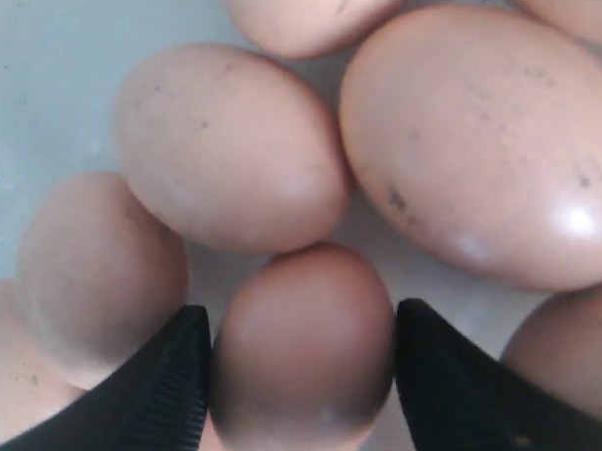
Input: How far is the surface at (465, 211) from me, looking through this camera (millimetres)? Roughly is fine.
Output: 77 millimeters.
Input: Given 160 millimeters, is the surface at (240, 102) nearer the camera than that? Yes or no?
Output: Yes.
Input: how far away is the surface at (50, 91) from the camera in this shot
[millimetres] Roughly is fine.
Output: 155 millimeters.
Input: Give an estimate of the distance between the surface at (417, 321) and the surface at (50, 91). [millimetres] Roughly is fine.
Output: 133 millimeters.
